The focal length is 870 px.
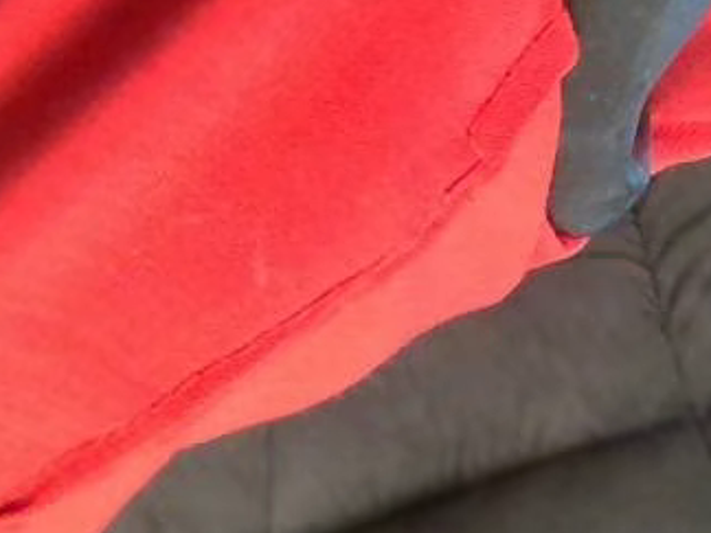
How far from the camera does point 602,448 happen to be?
844 mm

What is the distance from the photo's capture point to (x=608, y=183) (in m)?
0.083

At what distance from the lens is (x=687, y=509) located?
2.661 ft

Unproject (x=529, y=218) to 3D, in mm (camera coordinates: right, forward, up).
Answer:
(16, 78, 4)

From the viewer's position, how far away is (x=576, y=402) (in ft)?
2.774

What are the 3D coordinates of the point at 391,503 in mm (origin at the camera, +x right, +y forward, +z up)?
(35, 840, -226)

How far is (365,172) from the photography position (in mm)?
60

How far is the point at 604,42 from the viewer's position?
0.204ft

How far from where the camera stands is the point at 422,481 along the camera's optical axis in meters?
0.839

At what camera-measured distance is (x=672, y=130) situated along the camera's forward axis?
0.089 meters

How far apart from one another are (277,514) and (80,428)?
0.803m

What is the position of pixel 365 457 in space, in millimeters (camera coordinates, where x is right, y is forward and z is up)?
(10, 835, -181)

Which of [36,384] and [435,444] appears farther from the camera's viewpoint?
[435,444]

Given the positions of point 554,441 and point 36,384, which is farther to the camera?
point 554,441

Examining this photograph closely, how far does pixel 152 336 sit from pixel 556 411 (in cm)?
81.8

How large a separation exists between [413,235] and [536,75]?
15mm

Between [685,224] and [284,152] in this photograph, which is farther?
[685,224]

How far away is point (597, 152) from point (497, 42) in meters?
0.021

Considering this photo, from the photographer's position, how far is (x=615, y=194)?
0.087 m
